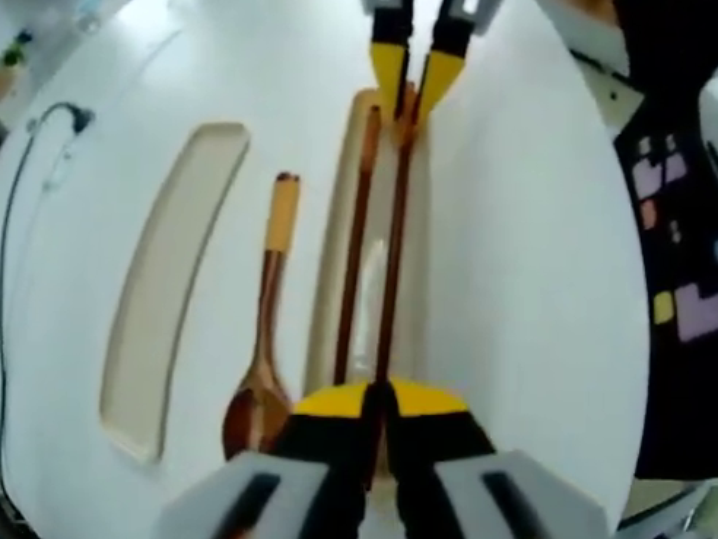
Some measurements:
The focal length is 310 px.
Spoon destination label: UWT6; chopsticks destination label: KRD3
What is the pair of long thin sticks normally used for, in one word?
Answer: Eating
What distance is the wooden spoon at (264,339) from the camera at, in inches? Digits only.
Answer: 5.8
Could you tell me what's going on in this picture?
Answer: Two grippers with yellow and black tips are reaching over a white table, at a pair of chopsticks lying over a long beige tray. A wooden spoon and another narrow beige piece lie to the left. A dark cable runs along the left edge of the table.
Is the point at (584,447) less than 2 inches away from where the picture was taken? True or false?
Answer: false
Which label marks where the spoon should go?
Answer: UWT6
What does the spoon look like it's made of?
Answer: Wood
